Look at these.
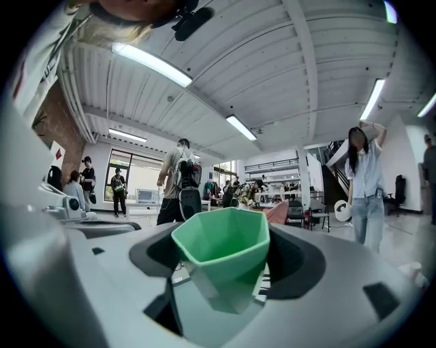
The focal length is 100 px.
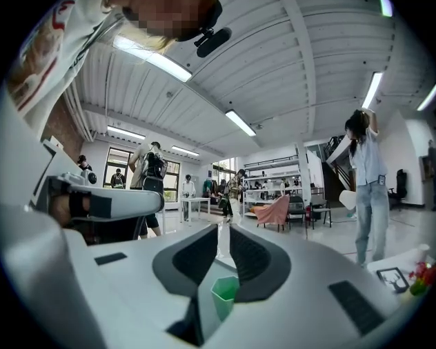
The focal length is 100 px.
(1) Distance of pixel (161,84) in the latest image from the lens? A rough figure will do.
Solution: It's 1.5 m away.
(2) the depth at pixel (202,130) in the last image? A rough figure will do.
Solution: I'd estimate 3.2 m.
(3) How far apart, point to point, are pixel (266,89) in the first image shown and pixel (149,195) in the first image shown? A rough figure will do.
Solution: ~3.1 m
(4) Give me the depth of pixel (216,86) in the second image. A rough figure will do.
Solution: Its depth is about 1.7 m.
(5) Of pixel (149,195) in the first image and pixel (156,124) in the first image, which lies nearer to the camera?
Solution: It looks like pixel (149,195) in the first image is nearer.
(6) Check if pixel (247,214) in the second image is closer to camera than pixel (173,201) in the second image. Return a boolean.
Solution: true
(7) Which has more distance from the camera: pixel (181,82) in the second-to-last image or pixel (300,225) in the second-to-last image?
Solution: Pixel (300,225) in the second-to-last image, it's more distant.
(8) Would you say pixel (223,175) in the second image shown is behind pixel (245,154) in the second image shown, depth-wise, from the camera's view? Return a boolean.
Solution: true
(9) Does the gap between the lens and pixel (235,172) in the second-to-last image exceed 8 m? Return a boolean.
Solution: false
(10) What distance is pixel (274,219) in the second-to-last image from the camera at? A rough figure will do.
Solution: It's 1.8 m away.
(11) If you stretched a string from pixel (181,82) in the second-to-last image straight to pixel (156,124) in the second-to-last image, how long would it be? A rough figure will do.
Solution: 2.0 m or so.
